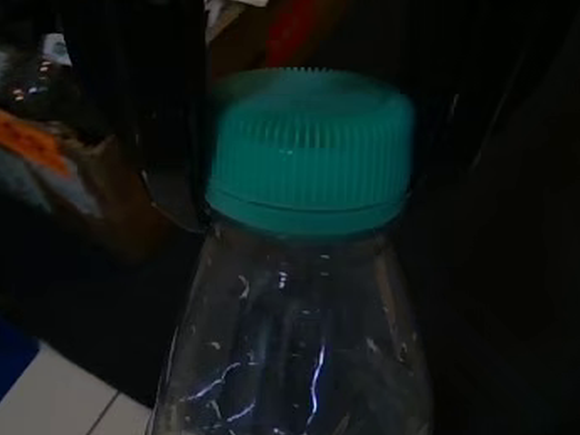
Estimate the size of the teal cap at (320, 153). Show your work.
Actual size ≈ 2.4 cm
Edges: (216, 148), (410, 158)
Size in pixels = √((410 - 216)² + (158 - 148)²) = 194 px
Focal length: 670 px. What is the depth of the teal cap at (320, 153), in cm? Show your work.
Depth = focal length × actual size / size in pixels = 670 × 2.4 / 194 = 8.3 cm
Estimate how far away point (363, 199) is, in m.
0.079
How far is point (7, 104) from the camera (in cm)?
62.6
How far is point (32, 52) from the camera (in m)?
0.649
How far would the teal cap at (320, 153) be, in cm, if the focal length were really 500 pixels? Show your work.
Depth = focal length × actual size / size in pixels = 500 × 2.4 / 194 = 6.2 cm
